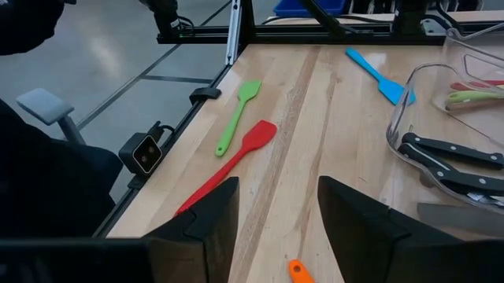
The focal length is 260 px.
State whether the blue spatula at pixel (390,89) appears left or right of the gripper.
Right
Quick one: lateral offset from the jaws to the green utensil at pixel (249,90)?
Left by 0.018 m
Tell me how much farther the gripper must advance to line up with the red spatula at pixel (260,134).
Approx. 0.287 m
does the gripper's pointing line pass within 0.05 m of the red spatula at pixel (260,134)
No
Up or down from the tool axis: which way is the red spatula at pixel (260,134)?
Down
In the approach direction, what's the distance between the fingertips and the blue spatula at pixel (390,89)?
Approx. 0.345 m
